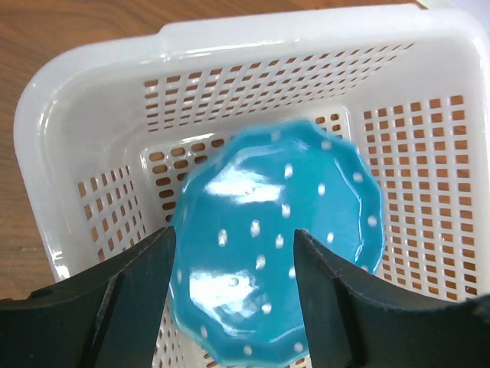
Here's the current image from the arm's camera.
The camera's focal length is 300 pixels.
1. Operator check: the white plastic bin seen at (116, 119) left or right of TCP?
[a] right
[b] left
[b] left
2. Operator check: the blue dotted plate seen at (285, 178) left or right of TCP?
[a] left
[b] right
[b] right
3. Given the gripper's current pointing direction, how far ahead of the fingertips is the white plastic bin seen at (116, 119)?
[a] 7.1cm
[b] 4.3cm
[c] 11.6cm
[b] 4.3cm
